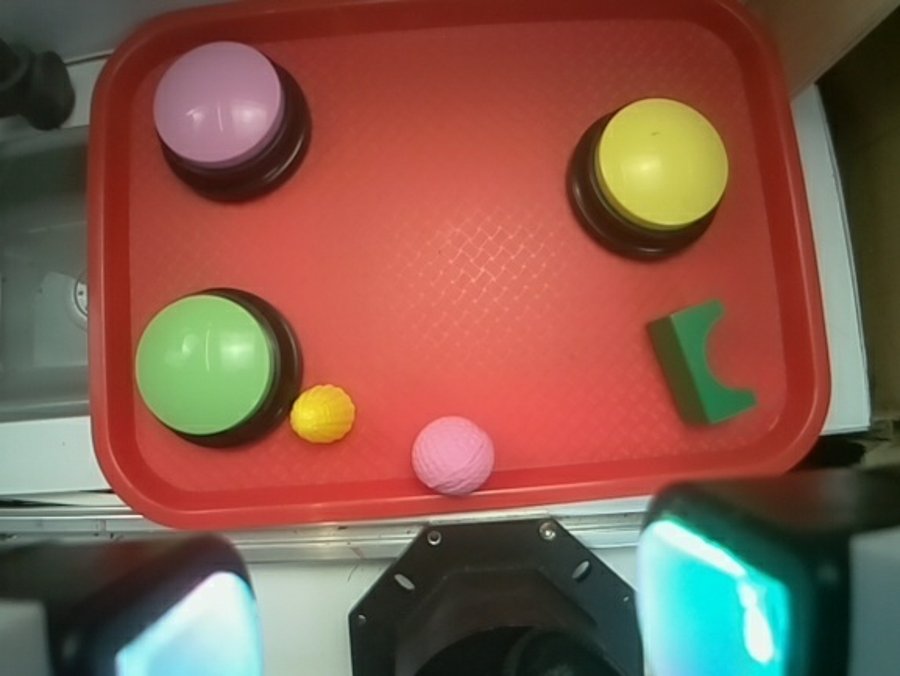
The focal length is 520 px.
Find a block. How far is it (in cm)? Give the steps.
Position in the image: (698, 361)
Edge pixels: (682, 311), (721, 421)
Apparent span = √((721 - 682)² + (421 - 311)²) = 117 px
Physical span ≈ 6.2 cm
Distance from the camera = focal length · physical span / apparent span = 520 · 6.2 / 117 = 27.6 cm
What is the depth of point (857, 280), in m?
0.302
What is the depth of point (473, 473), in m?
0.256
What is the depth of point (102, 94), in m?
0.282
